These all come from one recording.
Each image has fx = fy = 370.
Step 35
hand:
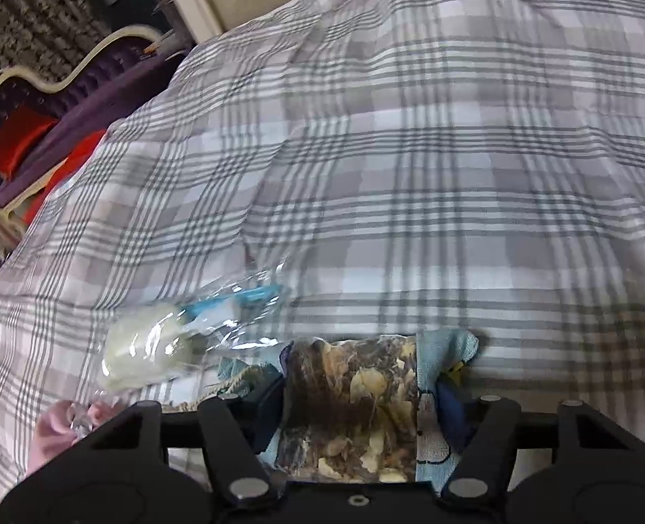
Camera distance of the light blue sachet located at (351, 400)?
12.2 centimeters from the camera.
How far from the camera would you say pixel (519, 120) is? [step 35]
Looks like 27.8 centimeters.
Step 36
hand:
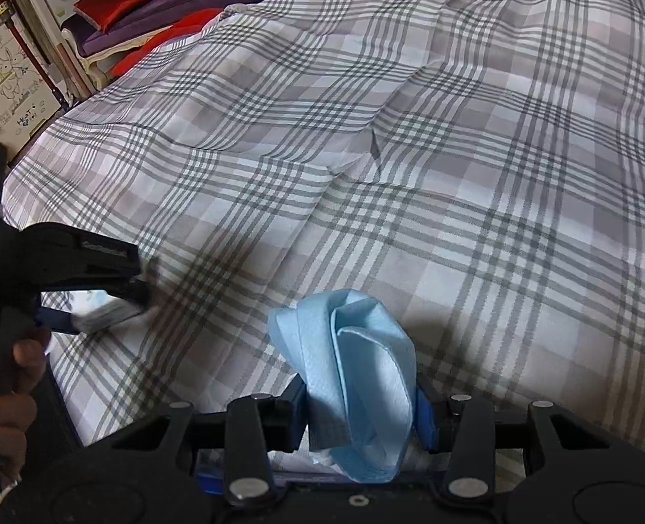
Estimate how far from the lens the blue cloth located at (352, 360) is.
Its depth is about 12.1 centimeters.
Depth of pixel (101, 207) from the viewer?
I'd estimate 33.5 centimeters.
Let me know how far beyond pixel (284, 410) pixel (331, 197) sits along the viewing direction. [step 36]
Depth difference is 16.0 centimeters.
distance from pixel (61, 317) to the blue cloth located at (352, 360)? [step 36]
I'd say 25.0 centimeters.
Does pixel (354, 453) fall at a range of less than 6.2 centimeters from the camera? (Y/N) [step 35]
N
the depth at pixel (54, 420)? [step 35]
Pixel (54, 420) sits about 20.8 centimeters away.
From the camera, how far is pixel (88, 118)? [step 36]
It's about 48.0 centimeters away.
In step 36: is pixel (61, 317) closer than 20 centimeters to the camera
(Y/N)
N
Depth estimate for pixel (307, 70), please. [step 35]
Its depth is about 33.3 centimeters.
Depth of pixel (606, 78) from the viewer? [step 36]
Maybe 25.4 centimeters.
